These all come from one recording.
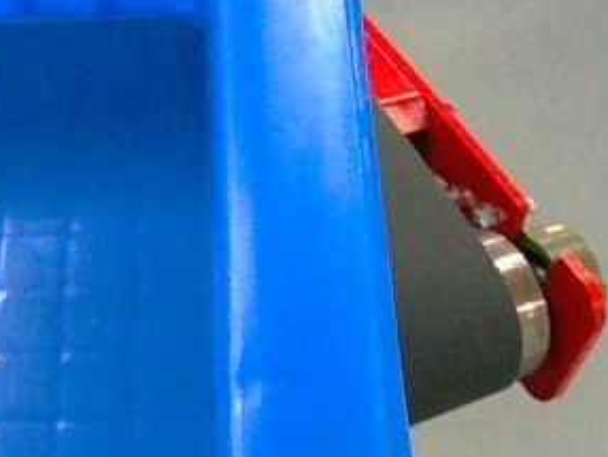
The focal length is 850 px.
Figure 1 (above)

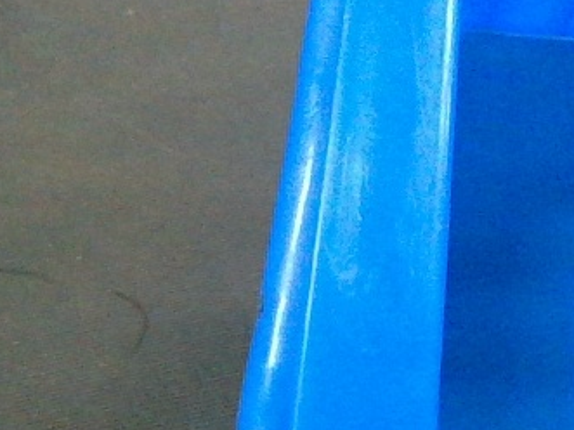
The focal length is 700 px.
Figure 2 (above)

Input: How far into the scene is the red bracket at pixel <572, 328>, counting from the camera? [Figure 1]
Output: Maybe 46.1 cm.
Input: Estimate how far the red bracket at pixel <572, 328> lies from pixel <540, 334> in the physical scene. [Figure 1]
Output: I get 1.9 cm.
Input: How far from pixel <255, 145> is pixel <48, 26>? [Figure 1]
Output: Around 22.6 cm, point to point.
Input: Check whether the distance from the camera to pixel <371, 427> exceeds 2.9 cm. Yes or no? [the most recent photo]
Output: Yes
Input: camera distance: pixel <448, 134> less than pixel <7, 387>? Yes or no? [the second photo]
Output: Yes
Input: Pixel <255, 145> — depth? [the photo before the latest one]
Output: The depth is 8.5 cm.
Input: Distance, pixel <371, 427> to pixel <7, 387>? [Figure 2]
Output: ~29.6 cm
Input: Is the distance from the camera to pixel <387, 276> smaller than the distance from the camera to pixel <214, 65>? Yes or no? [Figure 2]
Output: Yes
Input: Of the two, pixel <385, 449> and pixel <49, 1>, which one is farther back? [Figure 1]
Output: Pixel <49, 1>, I'd say.
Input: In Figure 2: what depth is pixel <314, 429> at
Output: I'd estimate 6.6 cm.
